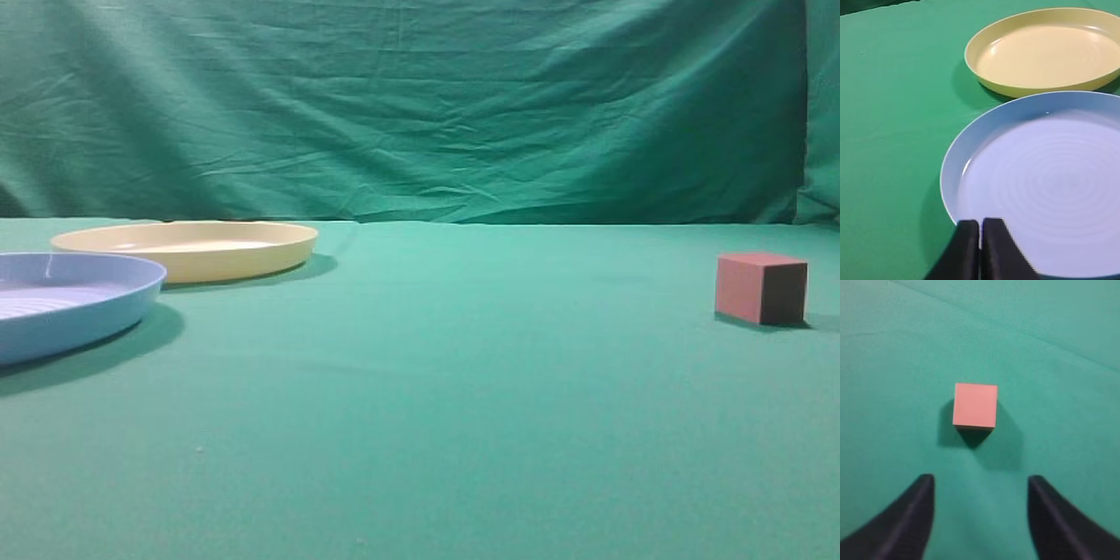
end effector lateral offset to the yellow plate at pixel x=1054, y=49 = Right by 3.7 in.
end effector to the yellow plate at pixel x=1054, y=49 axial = 15.7 in.
